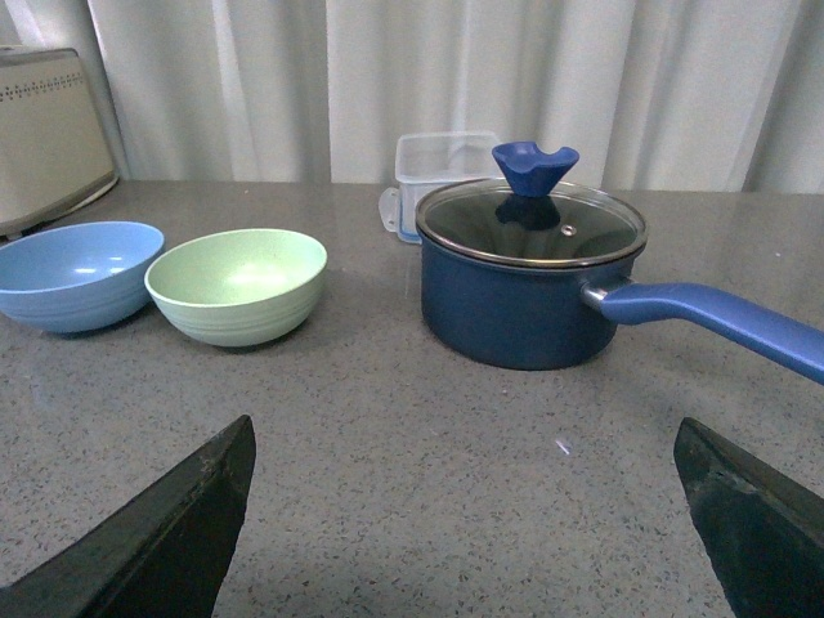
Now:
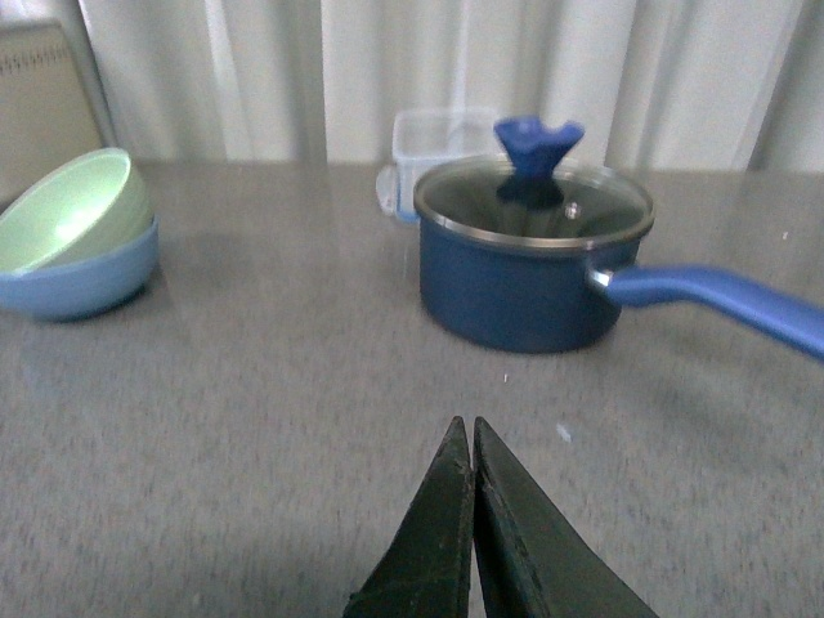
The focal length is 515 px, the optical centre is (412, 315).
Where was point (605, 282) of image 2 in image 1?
[600, 301]
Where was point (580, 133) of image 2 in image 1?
[574, 158]
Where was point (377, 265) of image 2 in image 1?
[380, 283]
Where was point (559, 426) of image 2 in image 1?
[556, 440]
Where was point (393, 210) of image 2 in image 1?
[395, 230]
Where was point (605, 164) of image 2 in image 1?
[602, 183]
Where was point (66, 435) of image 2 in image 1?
[78, 447]
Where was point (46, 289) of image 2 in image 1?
[61, 305]
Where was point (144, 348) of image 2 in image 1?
[154, 363]
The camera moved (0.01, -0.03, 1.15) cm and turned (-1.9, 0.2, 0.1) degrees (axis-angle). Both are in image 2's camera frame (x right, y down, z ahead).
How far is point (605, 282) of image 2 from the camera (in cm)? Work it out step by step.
In image 1: (600, 301)
Lens distortion: small
With the camera's turn undone = (600, 301) rotated by (1.9, -0.2, -0.1) degrees = (598, 284)
Shift in x = 598 - 605 = -7 px, too small to triangulate
Depth by eye ≈ 30.3 cm
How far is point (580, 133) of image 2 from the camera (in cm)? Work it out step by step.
In image 1: (574, 158)
Lens distortion: small
With the camera's turn undone = (574, 158) rotated by (1.9, -0.2, -0.1) degrees = (573, 139)
Shift in x = 573 - 580 = -7 px, too small to triangulate
Depth by eye ≈ 33.4 cm
